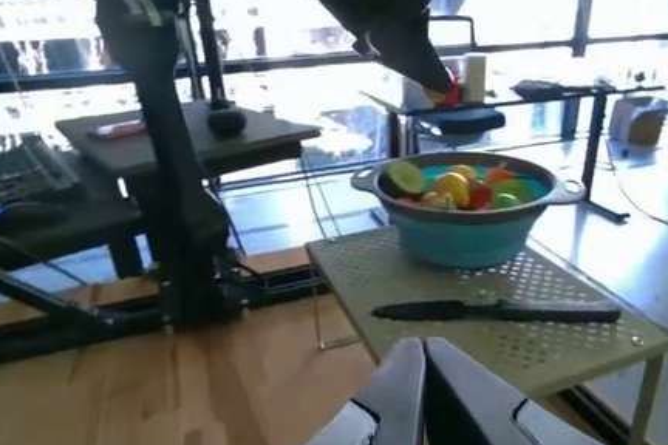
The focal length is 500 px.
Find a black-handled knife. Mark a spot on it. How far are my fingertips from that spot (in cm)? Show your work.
Where the fingertips would meet: pixel (429, 354), depth ≈ 10.9 cm
Black-handled knife: pixel (444, 309), depth ≈ 45.1 cm
Forward = object depth - fingertip depth = 45.1 - 10.9 = 34.2 cm
Right of the fingertips ≈ 4.6 cm
Down from the fingertips ≈ 1.8 cm
Total distance = √(forward² + right² + down²) = √(34.2² + 4.6² + 1.8²) = 34.6 cm
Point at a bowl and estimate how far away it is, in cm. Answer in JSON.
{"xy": [455, 238], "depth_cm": 47.9}
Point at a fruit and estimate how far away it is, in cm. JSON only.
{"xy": [444, 181], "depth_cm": 52.9}
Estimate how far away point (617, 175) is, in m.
3.71
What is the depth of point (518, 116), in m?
3.99
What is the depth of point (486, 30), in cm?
371.2
